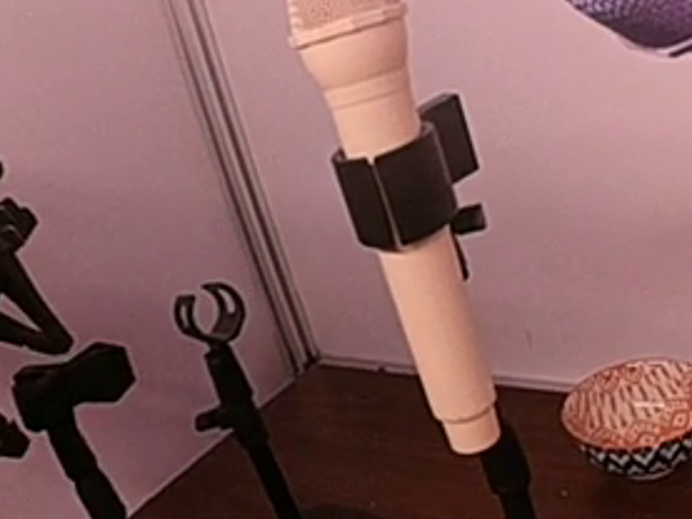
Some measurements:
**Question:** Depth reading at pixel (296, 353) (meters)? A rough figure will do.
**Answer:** about 1.00 meters

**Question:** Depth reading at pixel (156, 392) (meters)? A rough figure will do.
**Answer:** about 0.87 meters

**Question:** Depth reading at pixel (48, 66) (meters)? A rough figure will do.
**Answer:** about 0.78 meters

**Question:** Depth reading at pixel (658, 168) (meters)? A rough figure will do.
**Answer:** about 0.63 meters

